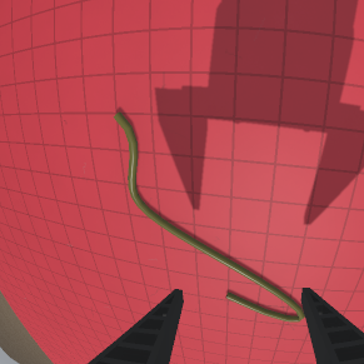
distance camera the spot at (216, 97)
13.7 cm.
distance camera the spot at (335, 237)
14.9 cm.
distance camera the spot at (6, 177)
22.6 cm.
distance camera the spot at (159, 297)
22.4 cm.
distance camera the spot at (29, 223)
24.2 cm.
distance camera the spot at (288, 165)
14.0 cm.
